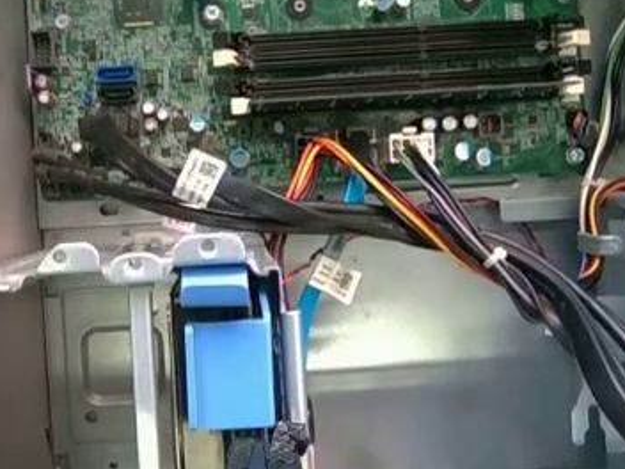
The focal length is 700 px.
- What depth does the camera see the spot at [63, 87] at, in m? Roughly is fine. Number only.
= 0.30
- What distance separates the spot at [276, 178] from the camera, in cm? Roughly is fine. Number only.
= 31
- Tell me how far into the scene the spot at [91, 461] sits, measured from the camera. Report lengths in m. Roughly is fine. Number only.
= 0.32
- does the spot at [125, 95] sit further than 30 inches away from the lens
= no
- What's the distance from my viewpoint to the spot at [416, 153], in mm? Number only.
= 284
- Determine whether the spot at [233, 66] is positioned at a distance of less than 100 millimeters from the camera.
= no
